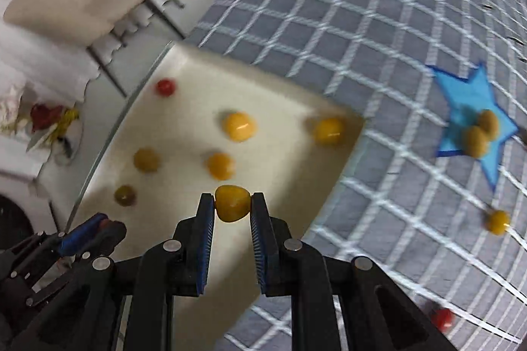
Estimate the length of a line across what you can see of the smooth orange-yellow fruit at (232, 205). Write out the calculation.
Actual size ≈ 1.9 cm
Opposite edges: (232, 185), (232, 221)
Apparent size = 221 − 185 = 36 px
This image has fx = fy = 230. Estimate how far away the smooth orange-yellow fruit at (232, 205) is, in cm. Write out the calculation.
Depth = focal length × actual size ÷ apparent size = 230 × 1.9 ÷ 36 = 12.1 cm
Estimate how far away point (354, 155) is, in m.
0.13
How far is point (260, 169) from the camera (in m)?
0.19
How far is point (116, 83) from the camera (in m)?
1.07
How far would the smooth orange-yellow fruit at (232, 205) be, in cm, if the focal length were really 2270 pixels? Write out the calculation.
Depth = focal length × actual size ÷ apparent size = 2270 × 1.9 ÷ 36 = 119.8 cm
